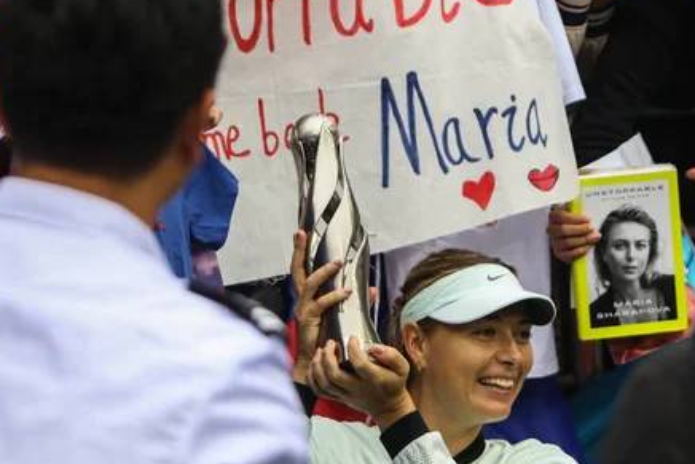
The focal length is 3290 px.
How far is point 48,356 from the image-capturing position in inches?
114

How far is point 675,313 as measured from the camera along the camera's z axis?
24.3 ft

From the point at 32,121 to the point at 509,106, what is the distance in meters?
4.25

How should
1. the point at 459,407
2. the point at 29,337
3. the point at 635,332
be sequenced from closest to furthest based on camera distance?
the point at 29,337 < the point at 459,407 < the point at 635,332

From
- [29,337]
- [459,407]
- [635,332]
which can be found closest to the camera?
[29,337]

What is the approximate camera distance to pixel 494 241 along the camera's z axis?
7.60 m

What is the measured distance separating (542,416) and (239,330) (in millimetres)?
4645

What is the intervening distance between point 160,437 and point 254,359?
143 millimetres

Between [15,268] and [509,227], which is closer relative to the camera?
[15,268]

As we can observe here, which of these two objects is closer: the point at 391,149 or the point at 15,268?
the point at 15,268

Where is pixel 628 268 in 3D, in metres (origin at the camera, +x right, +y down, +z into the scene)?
(0.63, 0.08, 7.36)

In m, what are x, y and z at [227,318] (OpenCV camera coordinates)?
(-0.11, 0.08, 3.00)

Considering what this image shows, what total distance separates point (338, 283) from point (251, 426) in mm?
2565

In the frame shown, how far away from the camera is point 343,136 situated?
7.10 m

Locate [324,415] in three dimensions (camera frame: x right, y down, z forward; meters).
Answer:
(-0.04, 0.36, 6.39)

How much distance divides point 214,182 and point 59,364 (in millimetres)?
3365

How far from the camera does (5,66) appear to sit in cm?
308

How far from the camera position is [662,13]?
821cm

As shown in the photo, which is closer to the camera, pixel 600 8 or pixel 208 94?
pixel 208 94

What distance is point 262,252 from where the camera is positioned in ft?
22.9

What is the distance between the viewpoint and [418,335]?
253 inches

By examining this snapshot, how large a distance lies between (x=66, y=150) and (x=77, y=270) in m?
0.15

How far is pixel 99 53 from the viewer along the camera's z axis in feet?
9.87
